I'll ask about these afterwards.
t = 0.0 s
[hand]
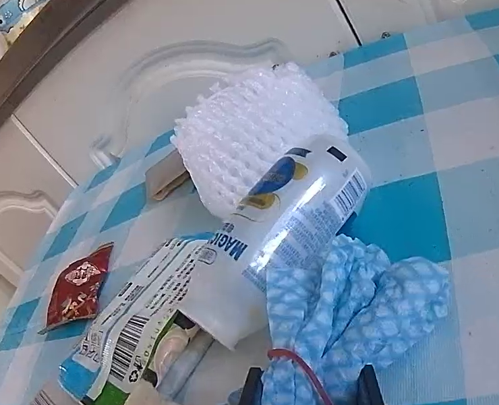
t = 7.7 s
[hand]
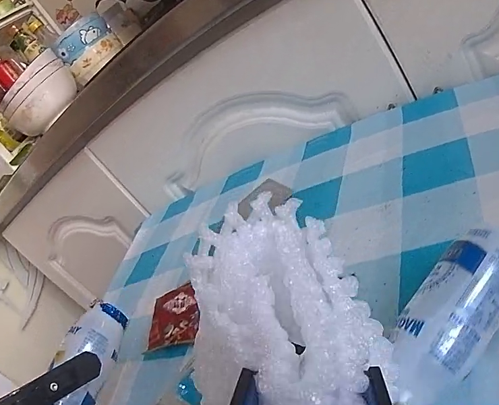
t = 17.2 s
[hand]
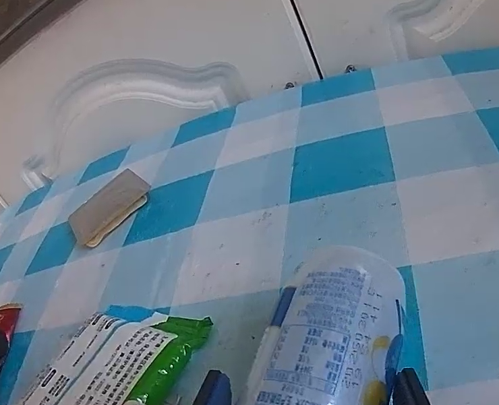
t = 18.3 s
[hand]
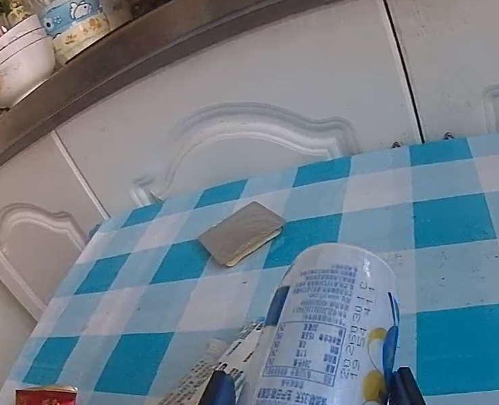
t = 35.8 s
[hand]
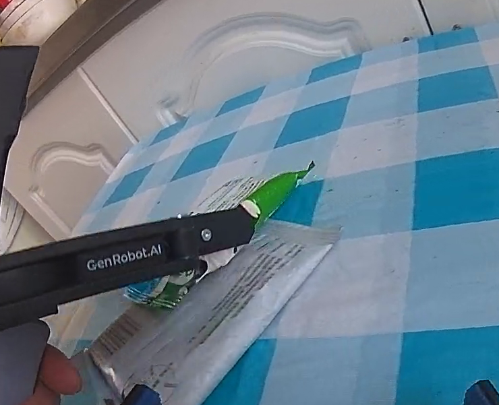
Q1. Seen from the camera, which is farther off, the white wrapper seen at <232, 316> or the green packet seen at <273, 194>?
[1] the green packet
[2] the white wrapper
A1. [1]

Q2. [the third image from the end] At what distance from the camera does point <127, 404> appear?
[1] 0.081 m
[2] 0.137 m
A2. [2]

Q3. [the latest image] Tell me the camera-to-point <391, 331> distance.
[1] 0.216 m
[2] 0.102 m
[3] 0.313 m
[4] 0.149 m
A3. [4]

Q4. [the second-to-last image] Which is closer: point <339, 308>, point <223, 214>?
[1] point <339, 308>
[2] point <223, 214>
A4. [1]

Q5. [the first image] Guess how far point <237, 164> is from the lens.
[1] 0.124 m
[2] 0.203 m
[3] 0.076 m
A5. [2]

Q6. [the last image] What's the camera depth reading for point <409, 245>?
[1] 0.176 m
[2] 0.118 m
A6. [1]

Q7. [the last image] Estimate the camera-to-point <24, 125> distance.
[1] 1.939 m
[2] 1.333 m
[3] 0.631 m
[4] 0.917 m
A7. [3]

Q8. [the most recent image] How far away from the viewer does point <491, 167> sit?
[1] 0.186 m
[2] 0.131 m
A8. [1]

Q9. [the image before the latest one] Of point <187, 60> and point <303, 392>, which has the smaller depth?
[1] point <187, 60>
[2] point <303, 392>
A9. [2]

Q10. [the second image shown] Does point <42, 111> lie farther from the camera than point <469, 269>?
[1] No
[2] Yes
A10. [2]

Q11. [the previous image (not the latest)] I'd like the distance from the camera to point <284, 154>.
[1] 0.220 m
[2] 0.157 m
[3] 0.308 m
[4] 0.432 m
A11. [4]

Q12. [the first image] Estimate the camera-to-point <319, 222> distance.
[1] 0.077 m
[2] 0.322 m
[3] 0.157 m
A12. [3]

